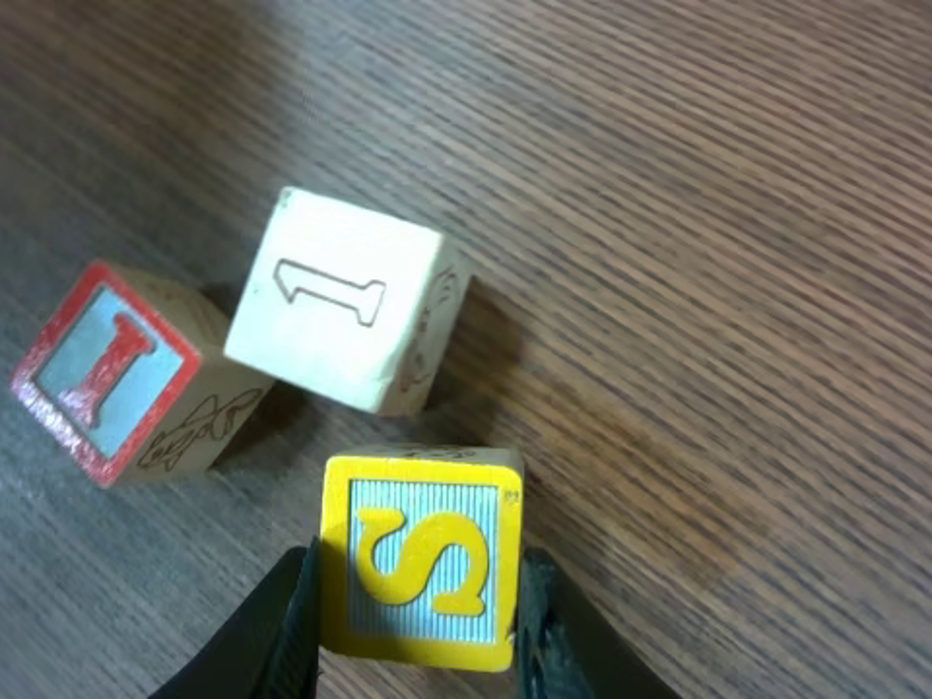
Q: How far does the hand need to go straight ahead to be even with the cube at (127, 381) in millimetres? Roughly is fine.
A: 23 mm
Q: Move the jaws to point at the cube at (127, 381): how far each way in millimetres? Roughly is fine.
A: Left 50 mm, up 21 mm
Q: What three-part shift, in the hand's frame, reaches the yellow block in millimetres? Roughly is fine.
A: Right 0 mm, up 10 mm, forward 1 mm
